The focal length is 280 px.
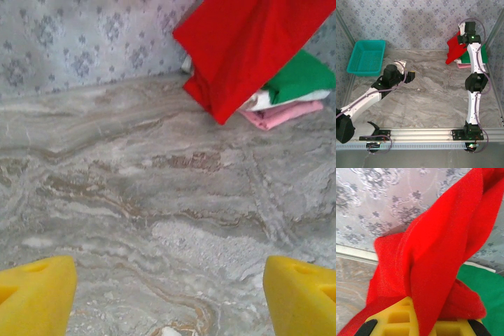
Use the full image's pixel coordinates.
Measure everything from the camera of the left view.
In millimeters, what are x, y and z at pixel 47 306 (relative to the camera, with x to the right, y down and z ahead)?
(-33, 38, 74)

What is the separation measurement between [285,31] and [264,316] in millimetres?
378

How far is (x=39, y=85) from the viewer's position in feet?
1.588

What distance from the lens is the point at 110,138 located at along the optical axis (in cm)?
44.1

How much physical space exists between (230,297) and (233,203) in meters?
0.136

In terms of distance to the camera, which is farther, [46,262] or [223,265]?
[223,265]

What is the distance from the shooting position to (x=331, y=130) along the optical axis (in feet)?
1.916

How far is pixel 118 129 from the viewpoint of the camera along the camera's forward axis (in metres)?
0.457

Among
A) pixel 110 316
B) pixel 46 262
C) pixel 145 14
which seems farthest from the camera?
pixel 145 14

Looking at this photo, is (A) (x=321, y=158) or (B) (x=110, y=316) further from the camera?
(A) (x=321, y=158)

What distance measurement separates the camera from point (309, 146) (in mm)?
534

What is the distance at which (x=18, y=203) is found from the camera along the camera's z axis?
0.339m

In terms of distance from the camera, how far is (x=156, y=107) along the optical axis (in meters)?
0.515

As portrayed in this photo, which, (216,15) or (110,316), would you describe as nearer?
(110,316)

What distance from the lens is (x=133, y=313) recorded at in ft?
0.942

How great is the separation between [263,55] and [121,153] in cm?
26.0

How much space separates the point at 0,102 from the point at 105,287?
34.5cm

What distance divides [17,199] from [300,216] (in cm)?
40.0

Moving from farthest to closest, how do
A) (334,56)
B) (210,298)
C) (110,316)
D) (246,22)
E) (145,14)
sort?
(334,56), (145,14), (246,22), (210,298), (110,316)

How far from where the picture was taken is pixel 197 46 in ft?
1.693

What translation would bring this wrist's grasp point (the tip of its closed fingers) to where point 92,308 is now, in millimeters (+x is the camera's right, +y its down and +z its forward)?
(-79, 111, 190)

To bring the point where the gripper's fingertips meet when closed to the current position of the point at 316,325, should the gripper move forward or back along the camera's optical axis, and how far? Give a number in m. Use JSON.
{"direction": "back", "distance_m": 0.030}

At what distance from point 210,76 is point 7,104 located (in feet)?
1.158

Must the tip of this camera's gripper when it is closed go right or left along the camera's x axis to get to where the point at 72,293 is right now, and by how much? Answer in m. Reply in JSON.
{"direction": "left", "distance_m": 0.033}

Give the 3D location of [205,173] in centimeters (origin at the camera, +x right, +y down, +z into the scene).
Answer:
(5.9, 0.8, 43.5)

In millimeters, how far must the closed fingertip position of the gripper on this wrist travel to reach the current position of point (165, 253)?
254

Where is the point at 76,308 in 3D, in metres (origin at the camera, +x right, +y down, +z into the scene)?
(-0.094, 0.145, 0.280)
